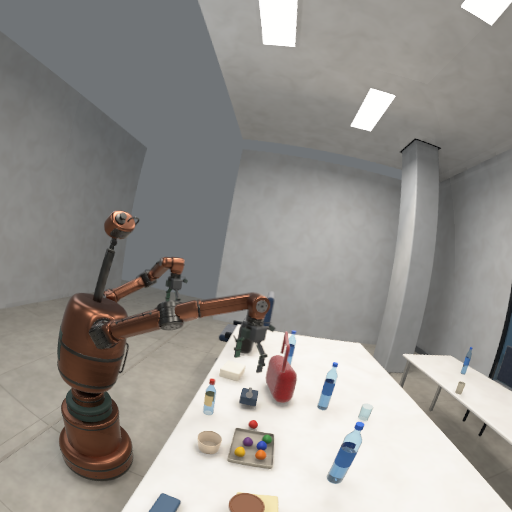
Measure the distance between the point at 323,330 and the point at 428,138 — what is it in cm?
428.4

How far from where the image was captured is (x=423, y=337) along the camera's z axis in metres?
4.572

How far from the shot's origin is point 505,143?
7.617ft

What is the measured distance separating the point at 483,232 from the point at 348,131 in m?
3.032

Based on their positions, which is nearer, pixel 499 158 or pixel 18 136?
pixel 18 136

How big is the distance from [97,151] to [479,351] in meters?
8.121

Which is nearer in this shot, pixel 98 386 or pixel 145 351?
pixel 98 386

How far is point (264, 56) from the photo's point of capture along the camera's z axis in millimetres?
2436

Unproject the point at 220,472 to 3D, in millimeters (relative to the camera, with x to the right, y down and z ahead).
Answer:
(-130, 795, 688)

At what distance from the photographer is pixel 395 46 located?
172.8cm

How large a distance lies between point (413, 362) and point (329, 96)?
354.1cm

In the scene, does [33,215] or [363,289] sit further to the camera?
[363,289]

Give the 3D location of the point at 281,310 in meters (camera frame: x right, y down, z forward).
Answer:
(0.534, 1.142, 5.223)

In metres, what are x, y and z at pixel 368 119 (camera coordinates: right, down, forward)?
(1.767, -2.144, 3.321)

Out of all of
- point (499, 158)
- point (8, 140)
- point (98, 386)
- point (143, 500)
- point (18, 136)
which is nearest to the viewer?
point (143, 500)

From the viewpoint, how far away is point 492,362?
7.841 feet

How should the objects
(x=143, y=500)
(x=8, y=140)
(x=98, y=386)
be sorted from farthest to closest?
(x=8, y=140), (x=98, y=386), (x=143, y=500)

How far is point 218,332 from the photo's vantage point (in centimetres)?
452.0

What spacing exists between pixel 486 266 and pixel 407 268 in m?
1.564

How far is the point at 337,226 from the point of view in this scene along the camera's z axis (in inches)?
202.18

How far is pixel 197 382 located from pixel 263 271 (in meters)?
3.007

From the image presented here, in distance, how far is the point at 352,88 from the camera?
8.886 ft

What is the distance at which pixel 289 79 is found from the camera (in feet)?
9.300
